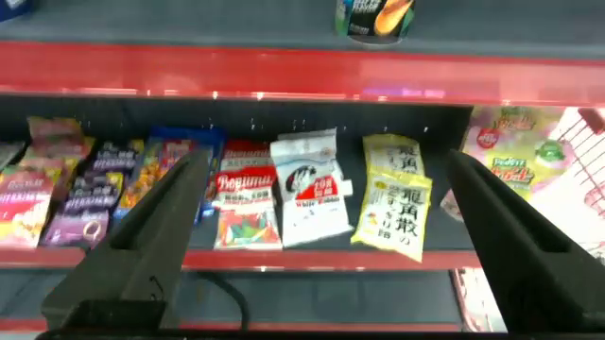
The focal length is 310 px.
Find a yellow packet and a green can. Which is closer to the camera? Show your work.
Yellow packet: pixel (395, 194), depth ≈ 64.7 cm
Green can: pixel (375, 17), depth ≈ 24.1 cm
Comparison: 24.1 < 64.7
Answer: green can
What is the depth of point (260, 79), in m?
0.265
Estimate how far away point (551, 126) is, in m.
0.630
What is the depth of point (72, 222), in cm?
59.9
